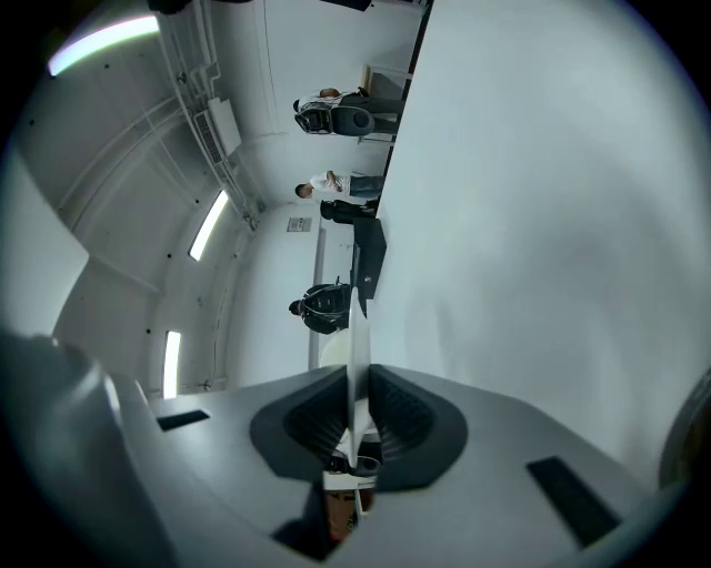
Query: Report the depth value at pixel 439,326. Report lengths in metres. Use a full sentence.
Result: The distance between the lens and pixel 439,326 is 0.18 metres.
Query: Which has the lower depth value, pixel 277,282 or pixel 361,185? Use a full sentence.
Result: Of pixel 277,282 and pixel 361,185, the one in front from the camera's view is pixel 361,185.
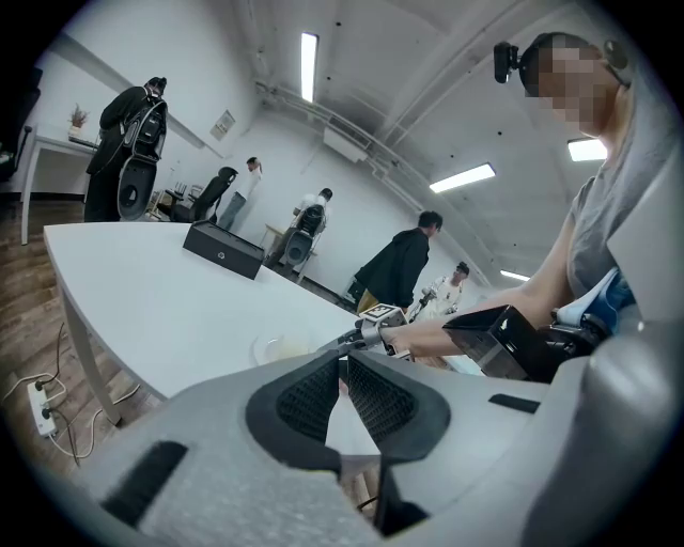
Query: Report the depth value at pixel 263,192. Report lengths in metres. Use a full sentence.
Result: The distance between the lens and pixel 263,192 is 3.13 metres.
